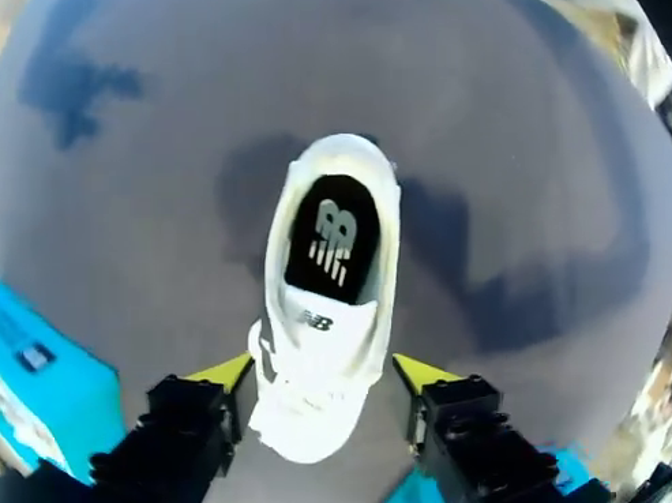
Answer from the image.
Input: Exceeds 0.1 m in width: the white tongue?
[A] Yes
[B] No
Output: [B]
Input: Can you tell me which is farther away, the white tongue or the black insole?
[A] the black insole
[B] the white tongue
Output: [A]
